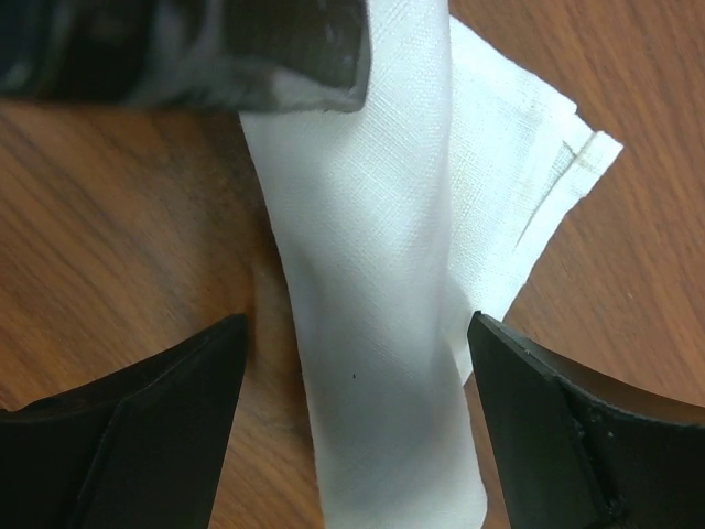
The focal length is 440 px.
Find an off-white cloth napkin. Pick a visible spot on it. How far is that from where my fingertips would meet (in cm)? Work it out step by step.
Where the fingertips would meet: pixel (357, 323), depth ≈ 14.9 cm
Off-white cloth napkin: pixel (416, 206), depth ≈ 11.8 cm
Forward = object depth - fingertip depth = 11.8 - 14.9 = -3.1 cm
Right of the fingertips ≈ 1.7 cm
Down from the fingertips ≈ -3.5 cm
Total distance = √(forward² + right² + down²) = √((-3.1)² + 1.7² + (-3.5)²) = 5.0 cm
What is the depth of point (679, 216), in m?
0.156
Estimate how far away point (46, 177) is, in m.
0.139
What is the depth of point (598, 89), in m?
0.143
